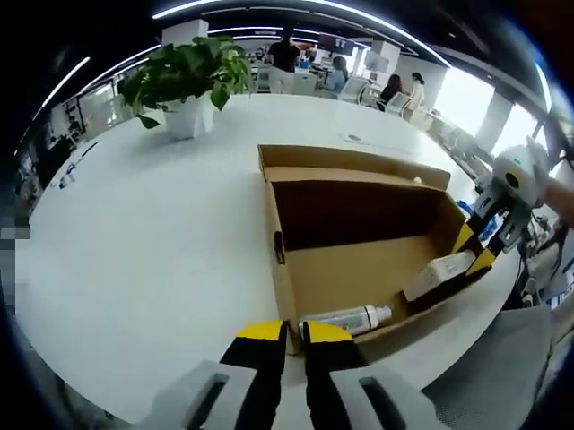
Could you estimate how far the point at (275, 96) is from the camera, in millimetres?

755

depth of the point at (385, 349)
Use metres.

0.175

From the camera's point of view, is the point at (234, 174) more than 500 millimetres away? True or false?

false

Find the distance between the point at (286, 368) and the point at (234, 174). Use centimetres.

31.7

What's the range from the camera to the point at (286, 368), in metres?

0.157

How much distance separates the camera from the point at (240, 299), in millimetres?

196

